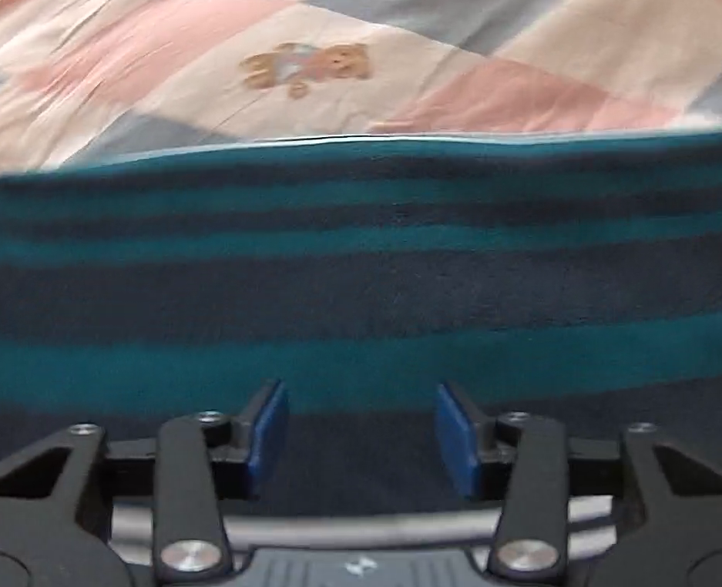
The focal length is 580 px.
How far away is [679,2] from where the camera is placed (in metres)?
0.349

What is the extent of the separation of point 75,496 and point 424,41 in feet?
1.168

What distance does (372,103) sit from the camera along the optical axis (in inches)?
13.28

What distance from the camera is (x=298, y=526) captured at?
0.202m

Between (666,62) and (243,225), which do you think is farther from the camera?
(666,62)

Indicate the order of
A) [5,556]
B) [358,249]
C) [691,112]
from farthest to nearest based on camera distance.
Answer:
[691,112] > [358,249] > [5,556]

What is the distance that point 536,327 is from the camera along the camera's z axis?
233 mm

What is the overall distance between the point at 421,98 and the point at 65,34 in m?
0.307

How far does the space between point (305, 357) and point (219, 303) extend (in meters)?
0.045

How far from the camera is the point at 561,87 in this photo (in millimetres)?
341

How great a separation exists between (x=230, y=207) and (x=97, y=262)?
0.226 ft

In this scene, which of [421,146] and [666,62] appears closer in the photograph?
[421,146]

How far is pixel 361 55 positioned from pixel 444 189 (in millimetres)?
145

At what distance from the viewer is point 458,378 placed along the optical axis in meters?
0.225

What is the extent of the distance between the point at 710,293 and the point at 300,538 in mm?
208

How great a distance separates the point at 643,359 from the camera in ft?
0.736

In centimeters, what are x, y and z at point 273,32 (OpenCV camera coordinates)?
(-6.1, -17.8, 36.4)

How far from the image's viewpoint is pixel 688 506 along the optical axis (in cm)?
6.7

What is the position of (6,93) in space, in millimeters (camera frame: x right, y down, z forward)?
(-282, -153, 374)

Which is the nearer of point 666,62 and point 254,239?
point 254,239

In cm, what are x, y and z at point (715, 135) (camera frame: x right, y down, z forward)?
(19.1, -8.2, 26.0)

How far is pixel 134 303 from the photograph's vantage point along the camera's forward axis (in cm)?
24.1

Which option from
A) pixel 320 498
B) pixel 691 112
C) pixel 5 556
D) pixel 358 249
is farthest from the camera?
pixel 691 112
